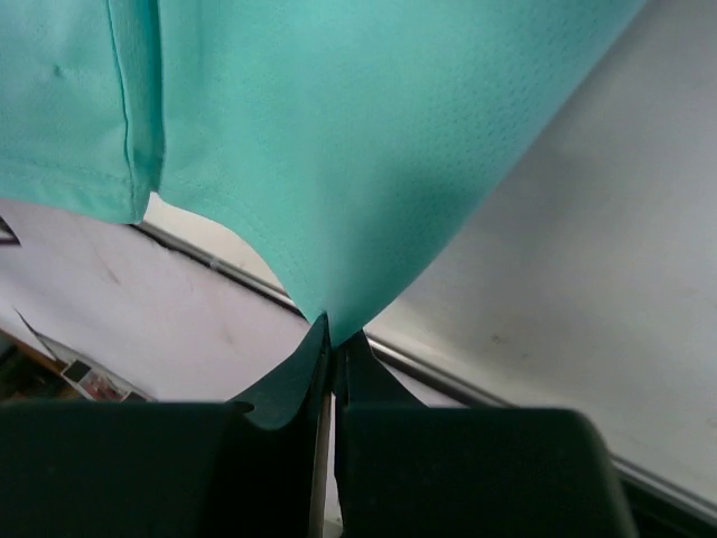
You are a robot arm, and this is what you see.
Tell me how much more distant the surface at (259, 187) is than the surface at (524, 129). No need to be exact.
about 2 inches

What's the range from the camera to the surface at (538, 230)? No need to be exact.
about 5 inches

Based on this photo, what's the distance between the surface at (259, 187) and the surface at (513, 55)? No need to be exact.
about 4 inches

Need depth of the surface at (688, 242) from the camera. No need to be exact.
about 4 inches

Say the depth of the surface at (632, 157). No need to be exact.
about 4 inches

What distance separates the surface at (524, 129) from the surface at (632, 157)? No need to be exact.
about 1 inch

